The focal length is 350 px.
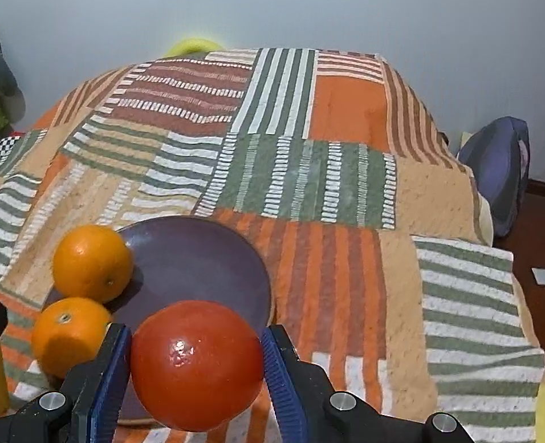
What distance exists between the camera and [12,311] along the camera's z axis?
0.786ft

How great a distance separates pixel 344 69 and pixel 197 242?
1.416 feet

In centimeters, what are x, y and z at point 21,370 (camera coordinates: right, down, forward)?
(-18.8, 11.5, 20.2)

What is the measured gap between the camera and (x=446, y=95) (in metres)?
1.239

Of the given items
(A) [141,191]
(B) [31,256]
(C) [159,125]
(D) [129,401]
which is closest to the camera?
(D) [129,401]

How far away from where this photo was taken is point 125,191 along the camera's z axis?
383mm

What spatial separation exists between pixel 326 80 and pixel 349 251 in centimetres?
34.6

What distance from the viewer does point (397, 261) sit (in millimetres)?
295

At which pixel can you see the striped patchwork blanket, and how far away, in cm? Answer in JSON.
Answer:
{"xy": [318, 168], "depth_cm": 41.2}

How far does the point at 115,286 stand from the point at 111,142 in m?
0.248

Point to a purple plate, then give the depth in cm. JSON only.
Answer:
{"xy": [199, 259], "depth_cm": 28.8}

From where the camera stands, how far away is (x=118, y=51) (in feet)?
3.885

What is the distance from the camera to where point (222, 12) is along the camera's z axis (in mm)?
1102

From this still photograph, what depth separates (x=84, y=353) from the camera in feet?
0.622

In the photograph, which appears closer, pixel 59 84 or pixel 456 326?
pixel 456 326

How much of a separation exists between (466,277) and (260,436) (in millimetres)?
228

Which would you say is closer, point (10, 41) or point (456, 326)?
point (456, 326)

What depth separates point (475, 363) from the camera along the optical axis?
22.8cm

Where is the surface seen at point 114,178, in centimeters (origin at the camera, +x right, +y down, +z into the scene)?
(-18.6, -5.4, 38.9)

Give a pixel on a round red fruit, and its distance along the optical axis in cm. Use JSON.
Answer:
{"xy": [196, 365], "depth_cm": 9.5}
